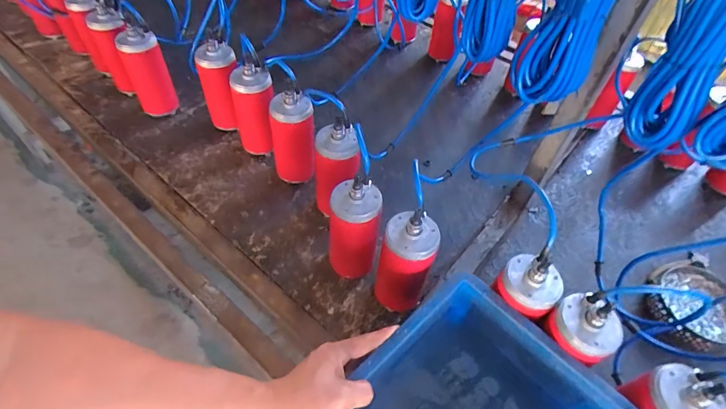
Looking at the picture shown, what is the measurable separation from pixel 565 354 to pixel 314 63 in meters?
0.857

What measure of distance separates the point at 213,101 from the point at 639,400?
0.826m

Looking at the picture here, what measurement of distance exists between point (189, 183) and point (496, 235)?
1.971ft

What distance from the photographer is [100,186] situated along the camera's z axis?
2.444ft

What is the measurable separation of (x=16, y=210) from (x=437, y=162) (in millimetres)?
1629

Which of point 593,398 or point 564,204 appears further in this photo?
point 564,204

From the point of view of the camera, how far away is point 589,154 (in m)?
0.907

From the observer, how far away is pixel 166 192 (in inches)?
30.31

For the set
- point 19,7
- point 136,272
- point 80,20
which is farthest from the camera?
point 136,272

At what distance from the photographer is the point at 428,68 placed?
1063mm

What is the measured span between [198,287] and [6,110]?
157.6 cm

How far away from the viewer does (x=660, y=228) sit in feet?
2.663

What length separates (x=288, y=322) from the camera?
621 mm

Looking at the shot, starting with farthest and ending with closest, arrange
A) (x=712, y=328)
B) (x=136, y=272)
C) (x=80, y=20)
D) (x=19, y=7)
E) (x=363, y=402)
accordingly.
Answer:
(x=136, y=272)
(x=19, y=7)
(x=80, y=20)
(x=712, y=328)
(x=363, y=402)

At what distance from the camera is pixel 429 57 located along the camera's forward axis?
107.6 cm

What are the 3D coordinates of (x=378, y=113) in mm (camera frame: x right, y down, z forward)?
(39, -229, 1016)

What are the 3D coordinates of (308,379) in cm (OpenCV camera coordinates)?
(-5.5, 17.7, 40.7)

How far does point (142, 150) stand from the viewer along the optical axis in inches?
32.21

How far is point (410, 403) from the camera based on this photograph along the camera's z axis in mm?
532

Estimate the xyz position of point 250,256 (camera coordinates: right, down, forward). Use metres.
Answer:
(-0.192, 0.089, 0.689)

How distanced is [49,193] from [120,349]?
1.608 metres

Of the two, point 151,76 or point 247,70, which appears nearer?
point 247,70

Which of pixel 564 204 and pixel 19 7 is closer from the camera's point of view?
pixel 564 204
